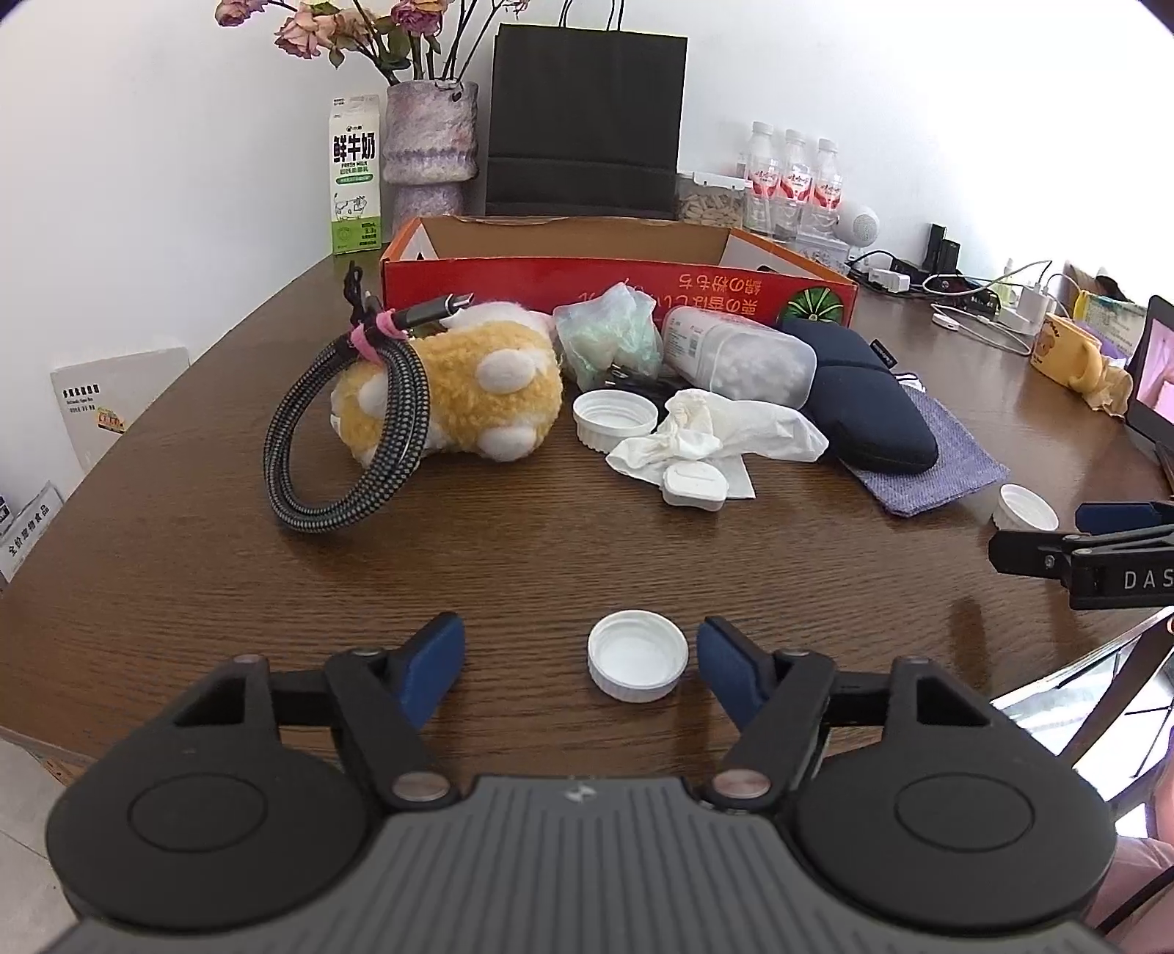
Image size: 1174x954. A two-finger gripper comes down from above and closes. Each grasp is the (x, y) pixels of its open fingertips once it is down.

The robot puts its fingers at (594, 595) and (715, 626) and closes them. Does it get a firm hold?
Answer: No

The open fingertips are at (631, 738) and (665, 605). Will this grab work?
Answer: Yes

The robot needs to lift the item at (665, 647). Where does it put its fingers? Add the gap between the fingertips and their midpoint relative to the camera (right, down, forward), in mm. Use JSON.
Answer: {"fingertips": [[554, 644], [717, 679]], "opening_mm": 51, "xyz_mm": [16, 52, 161]}

